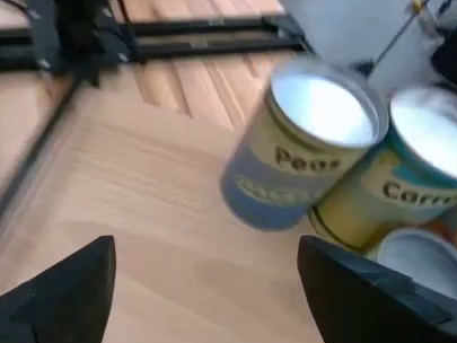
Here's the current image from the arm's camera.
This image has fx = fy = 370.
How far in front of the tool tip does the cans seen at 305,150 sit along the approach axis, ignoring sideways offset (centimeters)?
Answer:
9.0 cm
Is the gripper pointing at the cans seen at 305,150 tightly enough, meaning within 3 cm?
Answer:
No
